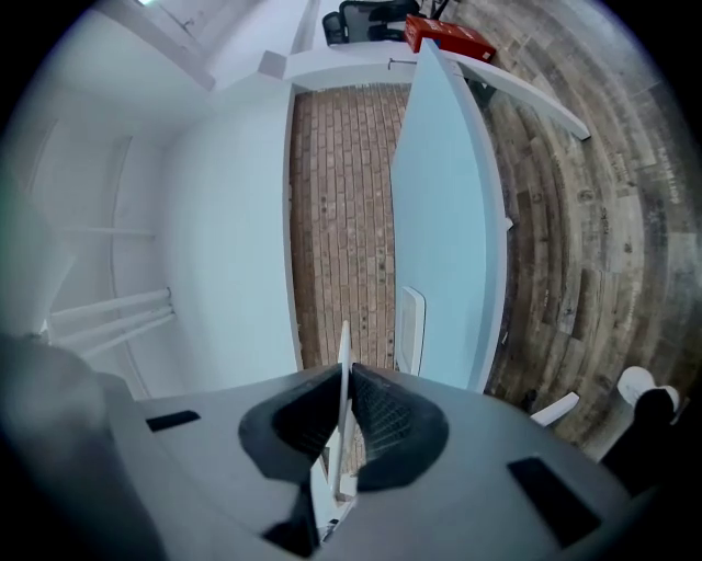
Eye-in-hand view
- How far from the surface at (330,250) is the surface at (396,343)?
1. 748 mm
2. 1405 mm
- 1. 748 mm
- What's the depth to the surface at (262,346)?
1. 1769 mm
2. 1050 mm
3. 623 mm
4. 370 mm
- 2. 1050 mm
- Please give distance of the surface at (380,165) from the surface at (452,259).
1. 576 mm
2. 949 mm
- 2. 949 mm
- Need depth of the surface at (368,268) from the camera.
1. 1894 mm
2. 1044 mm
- 2. 1044 mm
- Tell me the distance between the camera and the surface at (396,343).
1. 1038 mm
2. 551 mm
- 1. 1038 mm
